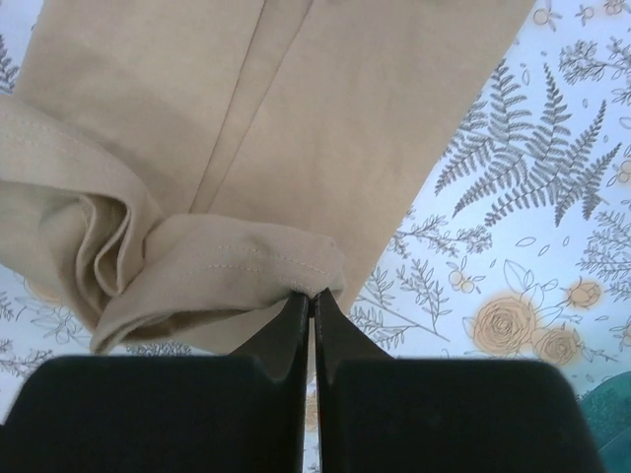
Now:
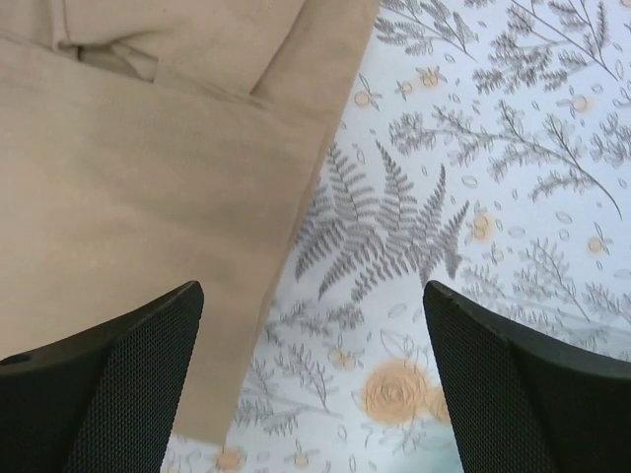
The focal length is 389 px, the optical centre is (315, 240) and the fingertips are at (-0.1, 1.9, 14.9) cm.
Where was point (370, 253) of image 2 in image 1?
[512, 179]
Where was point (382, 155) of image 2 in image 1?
[547, 79]
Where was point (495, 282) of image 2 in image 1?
[627, 231]
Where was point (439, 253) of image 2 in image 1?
[579, 191]
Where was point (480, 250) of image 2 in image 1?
[620, 196]
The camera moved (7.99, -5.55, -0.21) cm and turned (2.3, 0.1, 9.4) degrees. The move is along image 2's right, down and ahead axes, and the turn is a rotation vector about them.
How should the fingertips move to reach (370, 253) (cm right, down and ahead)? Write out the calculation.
Match in image 1: (512, 179)
Lens distortion: small
With the camera's turn undone = (512, 179) rotated by (-2.3, -0.1, -9.4) degrees = (499, 164)
Disparity in x = 499 - 370 = 129 px
Pixels from centre = 499 - 315 = 184 px
Depth = (focal length * move right - pixels from centre * move ahead) / disparity = (389 * 7.99 - 184 * (-0.21)) / 129 = (3108.11 - (-38.64)) / 129 = 3146.75 / 129 = 24.4 cm
Right of the camera = (x - centre x) * depth / focal length = (370 - 315) * 24.4 / 389 = 3.4 cm
Down from the camera = (y - centre y) * depth / focal length = (253 - 240) * 24.4 / 389 = 0.8 cm
Offset = (right, down, depth) - fingertips = (3.4, 0.8, 24.4) - (-0.1, 1.9, 14.9) = (3.5, -1.1, 9.5) cm
If I closed now, would that point be between the fingertips? no
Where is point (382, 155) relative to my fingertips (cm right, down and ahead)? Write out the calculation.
Match in image 1: (547, 79)
Lens distortion: small
With the camera's turn undone = (547, 79) rotated by (-2.3, -0.1, -9.4) degrees = (514, 62)
Disparity in x = 514 - 382 = 132 px
Pixels from centre = 514 - 315 = 199 px
Depth = (focal length * move right - pixels from centre * move ahead) / disparity = (389 * 7.99 - 199 * (-0.21)) / 132 = (3108.11 - (-41.79)) / 132 = 3149.9 / 132 = 23.9 cm
Right of the camera = (x - centre x) * depth / focal length = (382 - 315) * 23.9 / 389 = 4.1 cm
Down from the camera = (y - centre y) * depth / focal length = (155 - 240) * 23.9 / 389 = -5.2 cm
Offset = (right, down, depth) - fingertips = (4.1, -5.2, 23.9) - (-0.1, 1.9, 14.9) = (4.2, -7.1, 9.0) cm
If I closed now, would that point be between the fingertips? no
